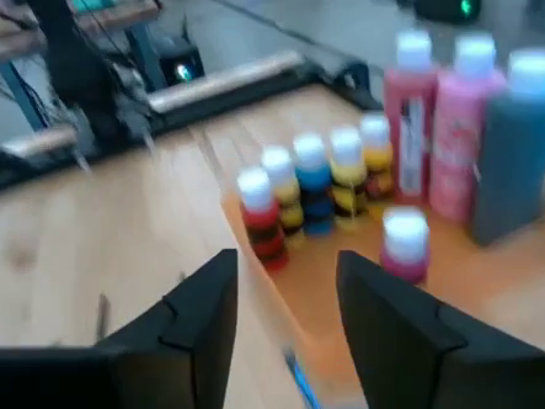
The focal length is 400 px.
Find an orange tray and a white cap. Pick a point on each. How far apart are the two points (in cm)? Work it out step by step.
Orange tray: pixel (475, 274), depth ≈ 33.4 cm
White cap: pixel (405, 222), depth ≈ 26.0 cm
Gap across the image ≈ 10.0 cm
Depth gap = 33.4 - 26.0 = 7.4 cm
Distance = √(gap across the image² + depth gap²) = √(10.0² + 7.4²) = 12.4 cm
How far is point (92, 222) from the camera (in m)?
0.505
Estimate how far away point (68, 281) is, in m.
0.429
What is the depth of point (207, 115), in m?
0.671
